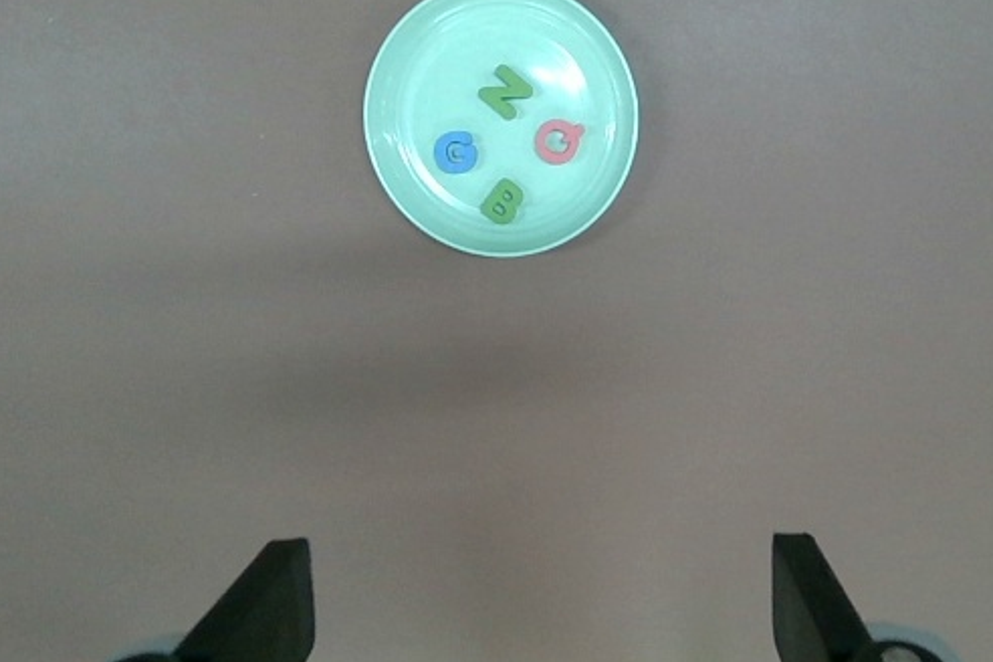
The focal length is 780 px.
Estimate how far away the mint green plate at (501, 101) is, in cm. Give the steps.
Physical span ≈ 19.6 cm
Edge pixels: (366, 117), (636, 117)
Span in the image = 636 − 366 = 270 px
Depth = focal length × physical span ÷ span in the image = 780 × 19.6 ÷ 270 = 56.6 cm
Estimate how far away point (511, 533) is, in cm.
65.2
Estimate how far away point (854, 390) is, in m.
0.623
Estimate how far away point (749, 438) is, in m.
0.632
